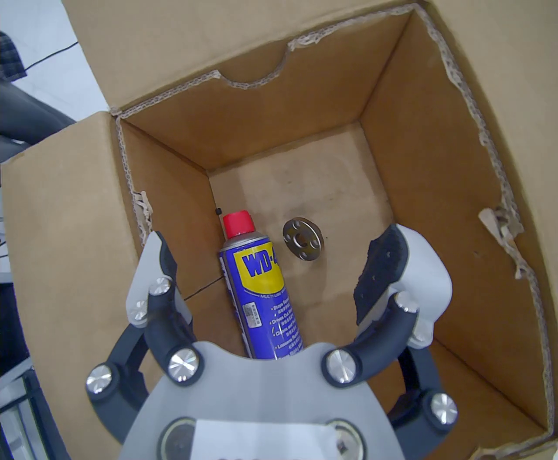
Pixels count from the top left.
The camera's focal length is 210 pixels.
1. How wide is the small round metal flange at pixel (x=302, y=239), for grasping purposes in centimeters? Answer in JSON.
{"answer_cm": 5.4}
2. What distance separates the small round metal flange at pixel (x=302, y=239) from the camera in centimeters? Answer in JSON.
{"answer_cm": 24.9}
